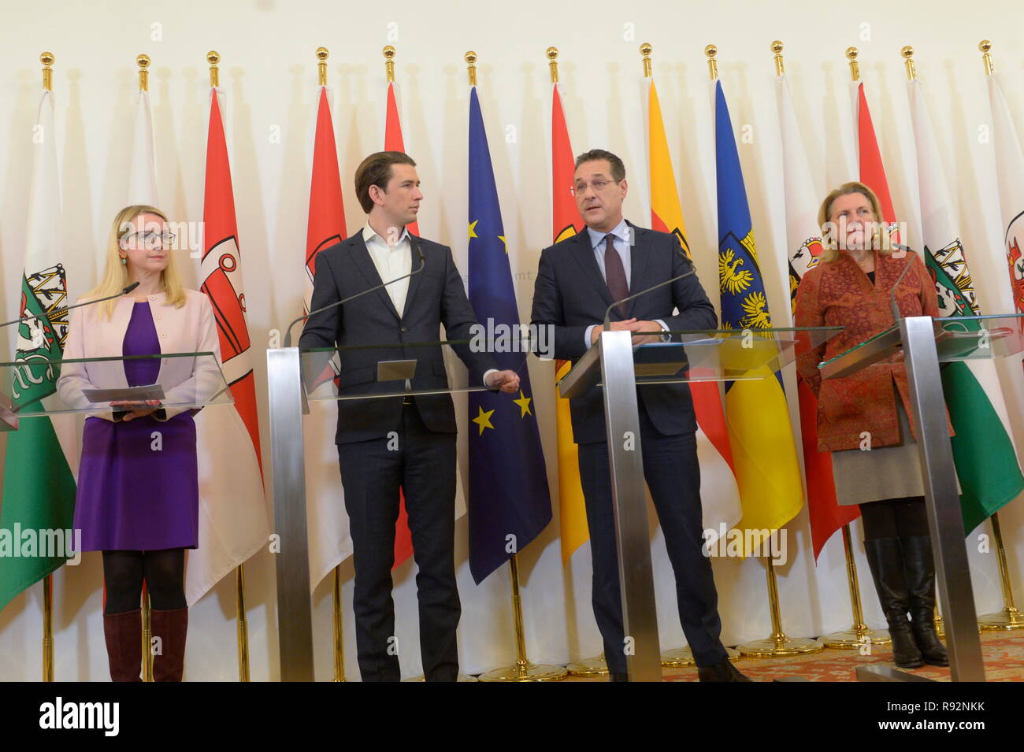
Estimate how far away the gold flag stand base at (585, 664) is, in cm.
355.7
